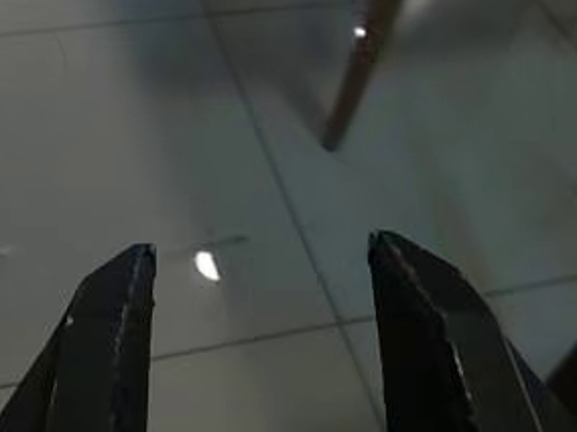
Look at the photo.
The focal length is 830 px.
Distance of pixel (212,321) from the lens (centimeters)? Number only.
84.4
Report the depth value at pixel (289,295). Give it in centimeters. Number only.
87.8
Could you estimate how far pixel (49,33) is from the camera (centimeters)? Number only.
105.7
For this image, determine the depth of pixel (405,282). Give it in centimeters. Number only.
9.7
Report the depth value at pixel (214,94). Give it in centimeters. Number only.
103.7
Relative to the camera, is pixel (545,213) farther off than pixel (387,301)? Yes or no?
Yes.
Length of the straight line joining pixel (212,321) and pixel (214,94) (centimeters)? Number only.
32.4
